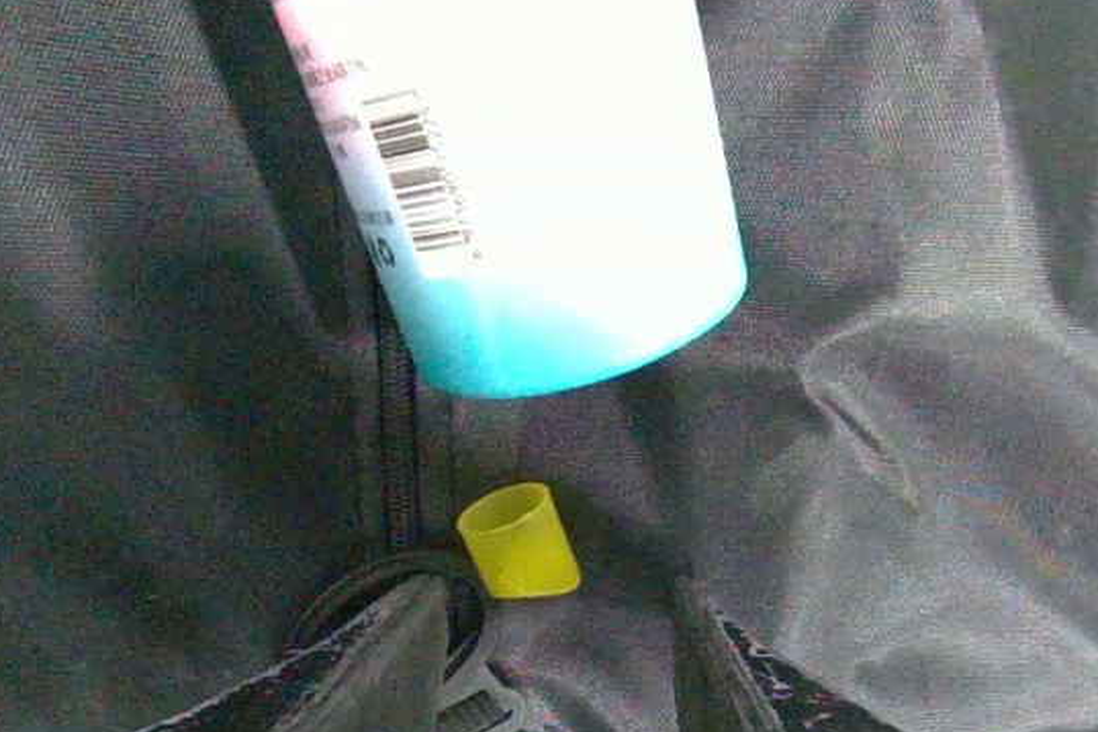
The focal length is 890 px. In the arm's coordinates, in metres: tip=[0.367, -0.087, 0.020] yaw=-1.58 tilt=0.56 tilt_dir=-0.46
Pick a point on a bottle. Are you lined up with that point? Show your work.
Bottle: at (512, 103)
Going straight down, the gripper lands at: (554, 589)
Error right in the image: about -0.012 m
Error up in the image: about 0.075 m
Image right, in the arm's axes = (cos(yaw), sin(yaw)) = (cos(-1.58), sin(-1.58)) = (-0.009, -1.000)
Image up, in the arm's axes = (-sin(yaw), cos(yaw)) = (1.000, -0.009)
Move = error right * image right + error up * image up = -0.012 * (-0.009, -1.000) + 0.075 * (1.000, -0.009) = (0.075, 0.011) m
Target = tip + move = (0.367, -0.087) + (0.075, 0.011) = (0.442, -0.076) m
Distance to move = sqrt(0.075^2 + 0.011^2) = 0.076 m
Lined up (within 0.02 m)? 0.076 >= 0.02, so no
